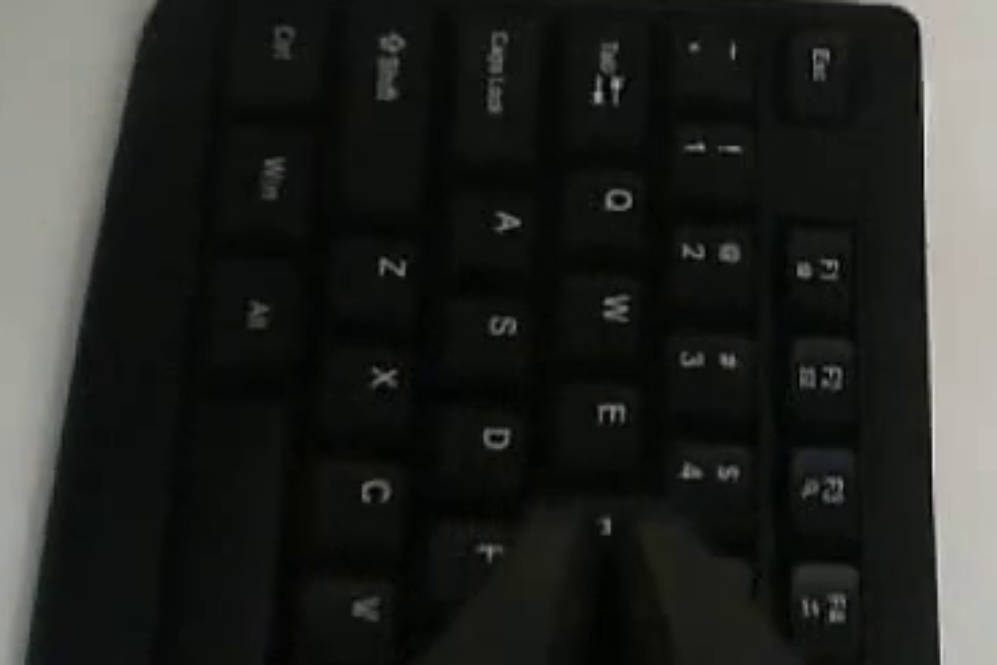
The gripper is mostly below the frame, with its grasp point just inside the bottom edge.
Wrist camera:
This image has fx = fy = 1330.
| fingertips to the keyboard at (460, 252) along approach axis | 11.0 cm |
| sideways offset of the keyboard from fingertips | left 2.2 cm |
| wrist frame vert delta from the gripper's centerline to the keyboard | up 0.1 cm |
